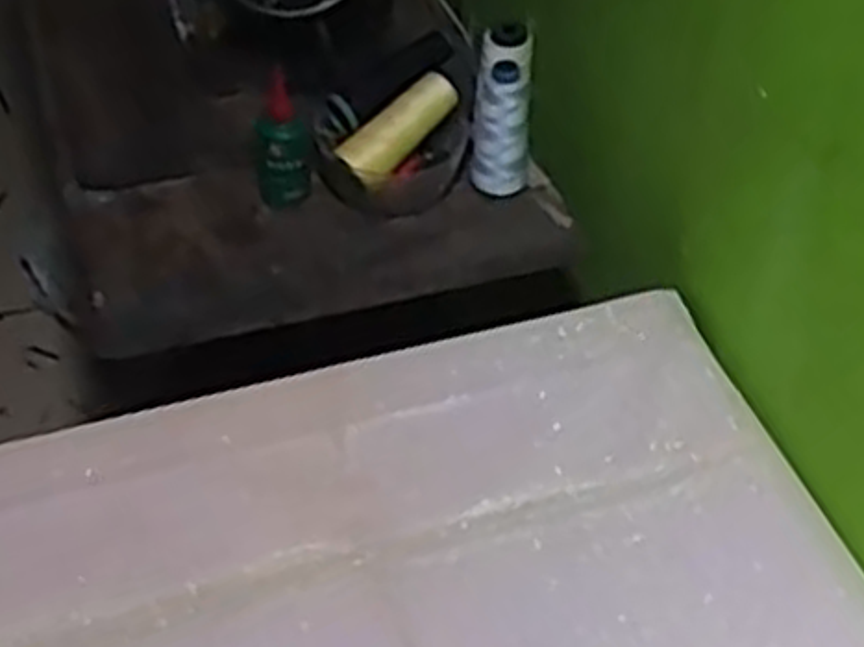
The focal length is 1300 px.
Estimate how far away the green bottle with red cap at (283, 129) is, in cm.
101.0
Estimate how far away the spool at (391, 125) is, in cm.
103.1
